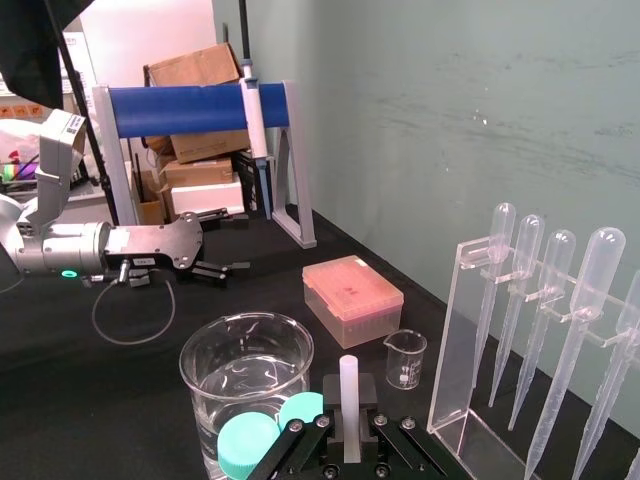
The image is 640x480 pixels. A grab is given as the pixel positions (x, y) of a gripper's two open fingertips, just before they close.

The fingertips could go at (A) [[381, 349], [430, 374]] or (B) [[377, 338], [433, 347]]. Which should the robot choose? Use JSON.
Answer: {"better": "A", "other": "slips"}

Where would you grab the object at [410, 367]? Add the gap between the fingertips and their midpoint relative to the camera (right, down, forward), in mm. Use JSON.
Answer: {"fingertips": [[373, 358], [433, 368]], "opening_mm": 63, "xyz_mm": [83, 123, 413]}

